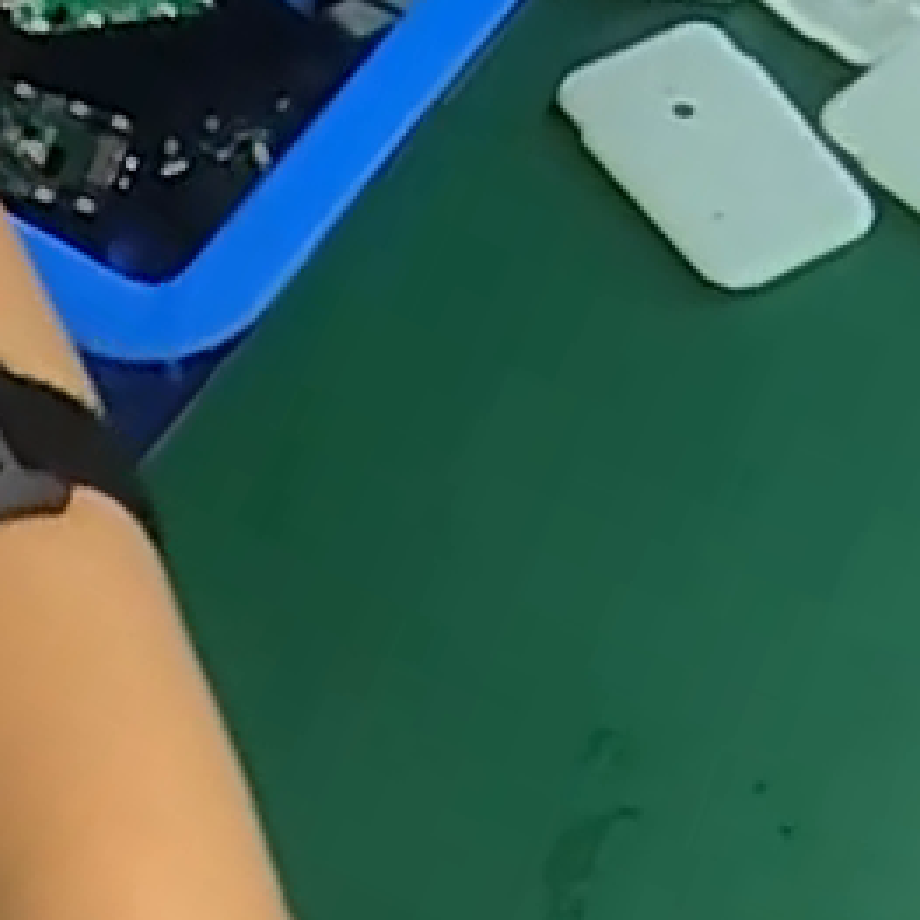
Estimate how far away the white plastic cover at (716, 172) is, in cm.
42.9
